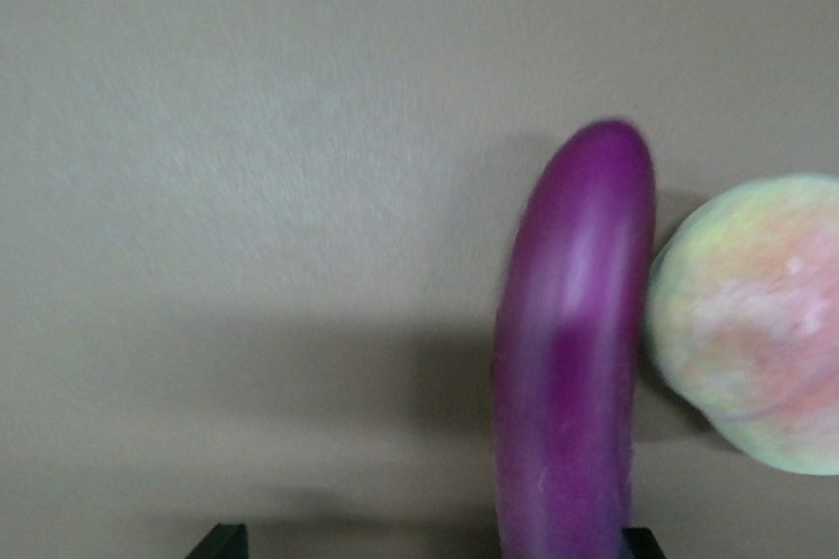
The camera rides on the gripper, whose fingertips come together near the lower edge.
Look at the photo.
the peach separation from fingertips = 10.6 cm.
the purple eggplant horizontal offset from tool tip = Right 3.4 cm.
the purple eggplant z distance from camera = 16.5 cm.
